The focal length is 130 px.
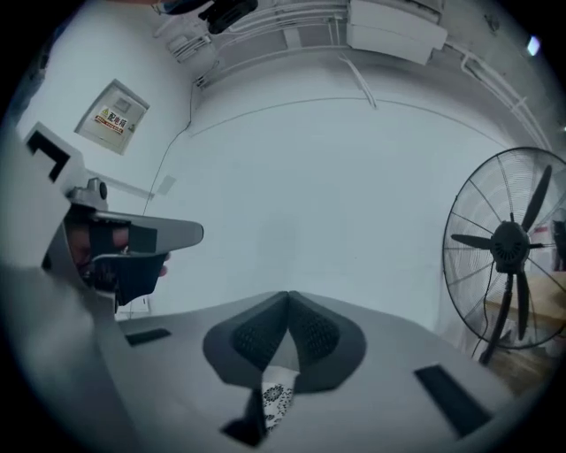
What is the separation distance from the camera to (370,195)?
622 mm

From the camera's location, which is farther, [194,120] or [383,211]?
[194,120]

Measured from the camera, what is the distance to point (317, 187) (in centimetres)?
69.1

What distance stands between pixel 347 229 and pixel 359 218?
88 millimetres

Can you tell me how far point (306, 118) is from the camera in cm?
78.8

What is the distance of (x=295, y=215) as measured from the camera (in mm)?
692

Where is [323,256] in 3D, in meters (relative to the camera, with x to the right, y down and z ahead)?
(0.179, 0.150, 0.626)

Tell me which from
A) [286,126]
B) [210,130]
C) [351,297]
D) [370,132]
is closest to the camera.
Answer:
[351,297]

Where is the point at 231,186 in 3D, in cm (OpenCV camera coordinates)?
(-36.0, -25.5, 82.0)

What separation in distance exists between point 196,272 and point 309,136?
116.0cm

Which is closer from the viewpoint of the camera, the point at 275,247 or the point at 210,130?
the point at 275,247

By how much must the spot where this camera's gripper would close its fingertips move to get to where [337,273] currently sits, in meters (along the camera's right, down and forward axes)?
(0.252, 0.180, 0.490)

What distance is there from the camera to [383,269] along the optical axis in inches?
21.63

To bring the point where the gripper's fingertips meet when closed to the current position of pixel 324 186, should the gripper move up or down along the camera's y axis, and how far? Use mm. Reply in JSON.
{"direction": "up", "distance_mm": 261}

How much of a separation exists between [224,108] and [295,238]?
148.2 cm

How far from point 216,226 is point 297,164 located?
0.632 metres

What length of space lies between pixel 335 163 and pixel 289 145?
312 millimetres

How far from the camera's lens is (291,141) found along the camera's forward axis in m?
0.778

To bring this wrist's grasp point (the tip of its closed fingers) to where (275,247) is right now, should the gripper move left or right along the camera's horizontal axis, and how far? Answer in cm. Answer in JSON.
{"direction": "left", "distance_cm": 4.9}

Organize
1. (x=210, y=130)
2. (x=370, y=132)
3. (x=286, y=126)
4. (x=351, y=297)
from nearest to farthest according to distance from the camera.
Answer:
(x=351, y=297) → (x=370, y=132) → (x=286, y=126) → (x=210, y=130)

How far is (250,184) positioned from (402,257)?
93.6 centimetres

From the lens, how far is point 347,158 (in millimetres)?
680

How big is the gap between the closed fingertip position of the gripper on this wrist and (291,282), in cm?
58.0

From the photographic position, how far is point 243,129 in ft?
2.947

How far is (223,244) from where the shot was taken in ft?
2.490

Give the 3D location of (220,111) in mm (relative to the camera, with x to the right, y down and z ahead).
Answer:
(-667, -1152, 1035)

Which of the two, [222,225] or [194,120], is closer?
[222,225]
